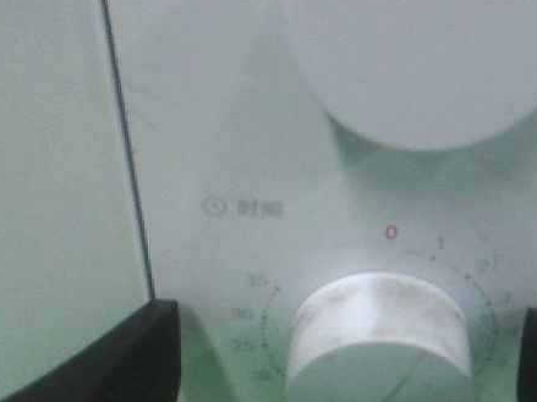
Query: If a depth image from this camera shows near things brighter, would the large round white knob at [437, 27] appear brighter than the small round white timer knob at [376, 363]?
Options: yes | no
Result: yes
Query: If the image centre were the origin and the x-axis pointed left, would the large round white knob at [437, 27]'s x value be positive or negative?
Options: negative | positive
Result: negative
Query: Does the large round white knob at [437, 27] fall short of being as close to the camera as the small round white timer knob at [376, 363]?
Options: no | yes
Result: no
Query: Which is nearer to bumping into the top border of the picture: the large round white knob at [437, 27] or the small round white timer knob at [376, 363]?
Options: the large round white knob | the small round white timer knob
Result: the large round white knob
